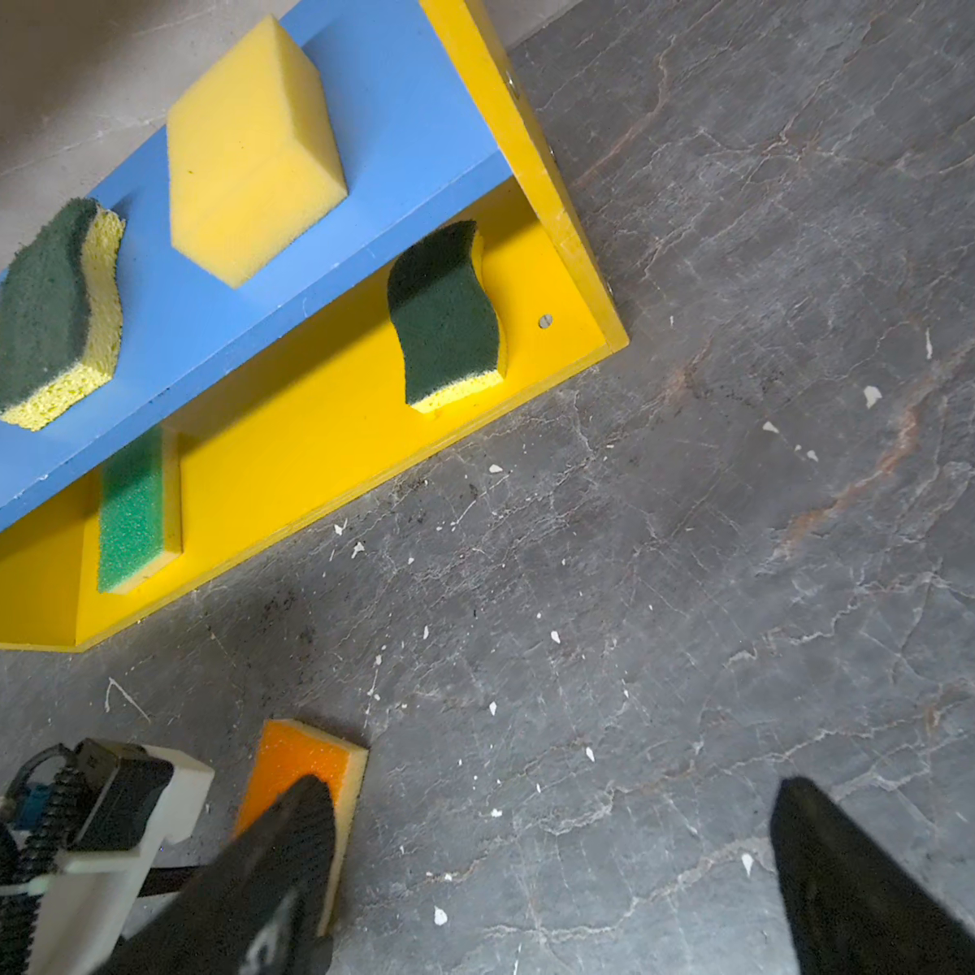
Compared with the dark-green wavy-edged sponge at (438, 302), does the yellow sponge at (249, 136) need the focus ring turned more toward infinity?
=> no
Mirror the photo across its vertical centre line. From the dark-green wavy-edged sponge at (438, 302), which way is the yellow sponge at (249, 136) now, left or right?
=> right
From the wrist camera's view, on which side of the gripper, right or left, could another object sit while sharing the yellow sponge at (249, 136)'s side?
=> left
